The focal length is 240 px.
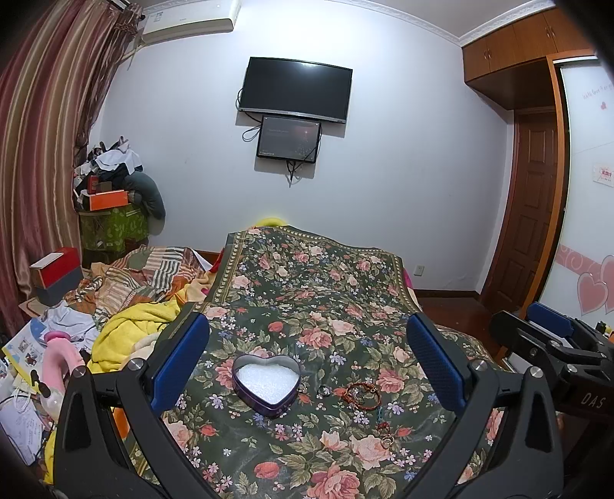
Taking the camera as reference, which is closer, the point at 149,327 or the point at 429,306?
the point at 149,327

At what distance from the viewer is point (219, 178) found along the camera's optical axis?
1.513 meters

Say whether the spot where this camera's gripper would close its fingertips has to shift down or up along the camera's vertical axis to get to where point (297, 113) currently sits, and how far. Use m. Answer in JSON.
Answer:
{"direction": "up", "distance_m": 0.897}

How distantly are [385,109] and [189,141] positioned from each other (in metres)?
1.420

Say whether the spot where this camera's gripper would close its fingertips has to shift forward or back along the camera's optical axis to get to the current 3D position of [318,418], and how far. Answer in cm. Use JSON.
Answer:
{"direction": "forward", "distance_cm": 12.8}

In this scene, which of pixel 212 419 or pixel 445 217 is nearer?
pixel 212 419

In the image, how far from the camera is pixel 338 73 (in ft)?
4.197

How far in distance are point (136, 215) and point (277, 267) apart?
124.6 cm

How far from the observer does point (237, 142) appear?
144.7 cm

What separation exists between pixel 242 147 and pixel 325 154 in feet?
1.861

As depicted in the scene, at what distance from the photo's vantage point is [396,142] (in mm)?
1513

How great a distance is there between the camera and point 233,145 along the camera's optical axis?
1.450 meters

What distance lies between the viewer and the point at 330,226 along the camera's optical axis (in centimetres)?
168.1

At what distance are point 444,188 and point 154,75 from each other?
253.0cm

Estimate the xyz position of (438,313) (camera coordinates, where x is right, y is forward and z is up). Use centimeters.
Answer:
(108.0, 170.4, -55.1)

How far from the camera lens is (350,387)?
0.324m

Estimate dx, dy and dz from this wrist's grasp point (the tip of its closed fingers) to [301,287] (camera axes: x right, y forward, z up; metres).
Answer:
(-0.022, 0.601, -0.091)

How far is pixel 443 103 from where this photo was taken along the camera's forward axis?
4.652ft

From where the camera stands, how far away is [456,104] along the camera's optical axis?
141.8 centimetres

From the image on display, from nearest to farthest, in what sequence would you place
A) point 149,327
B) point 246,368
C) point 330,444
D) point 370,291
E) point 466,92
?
point 330,444
point 246,368
point 149,327
point 370,291
point 466,92

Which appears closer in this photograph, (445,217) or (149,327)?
(149,327)

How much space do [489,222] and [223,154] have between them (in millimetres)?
2356

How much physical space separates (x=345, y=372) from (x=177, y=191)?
1.658 m

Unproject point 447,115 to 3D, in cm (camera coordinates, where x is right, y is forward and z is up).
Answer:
(112.3, 145.0, 106.4)

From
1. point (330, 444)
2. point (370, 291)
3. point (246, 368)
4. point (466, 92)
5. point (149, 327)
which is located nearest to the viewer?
point (330, 444)

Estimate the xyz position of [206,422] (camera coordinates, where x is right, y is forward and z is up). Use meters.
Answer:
(-0.128, 0.214, -0.220)

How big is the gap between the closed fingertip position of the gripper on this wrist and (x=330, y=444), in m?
0.232
